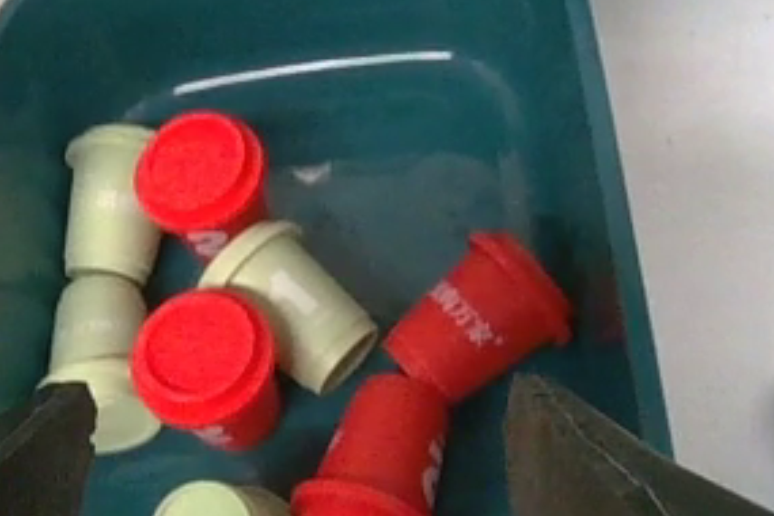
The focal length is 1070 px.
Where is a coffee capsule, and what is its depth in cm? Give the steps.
Location: (237, 373)
Opposite edges: (134, 369), (278, 369)
Size in the image = 278 - 134 = 144 px
Actual size: about 3.6 cm
Distance = focal length * actual size / size in the image = 1070 * 3.6 / 144 = 26.8 cm
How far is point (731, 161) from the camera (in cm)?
30.9
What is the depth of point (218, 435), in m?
0.27
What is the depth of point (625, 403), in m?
0.23
